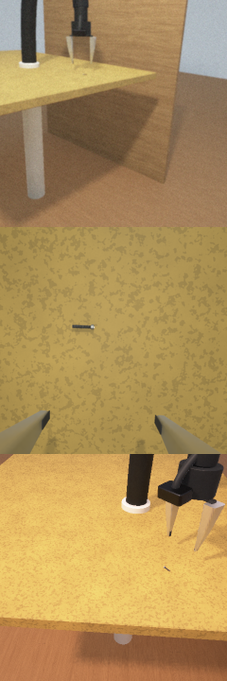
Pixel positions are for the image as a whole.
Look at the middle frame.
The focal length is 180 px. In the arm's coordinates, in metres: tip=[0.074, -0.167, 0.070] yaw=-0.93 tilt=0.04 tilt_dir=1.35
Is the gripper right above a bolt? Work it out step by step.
Bolt: pixel (84, 326)
Spot straight below the gripper: (104, 398)
Offset right in the picture ≈ -0.020 m
Offset up in the picture ≈ 0.062 m
Picture right, in the arm's axes = (cos(yaw), sin(yaw)) = (cos(-0.93), sin(-0.93)) = (0.598, -0.802)
Picture up, in the arm's axes = (-sin(yaw), cos(yaw)) = (0.802, 0.598)
Move = offset right × picture right + offset up × picture up = -0.020 × (0.598, -0.802) + 0.062 × (0.802, 0.598) = (0.038, 0.053) m
New position = tip + move = (0.074, -0.167) + (0.038, 0.053) = (0.112, -0.114) m
Length of the move = √(0.038² + 0.053²) = 0.065 m
Lined up (within 0.02 m)? 0.065 ≥ 0.02, so no
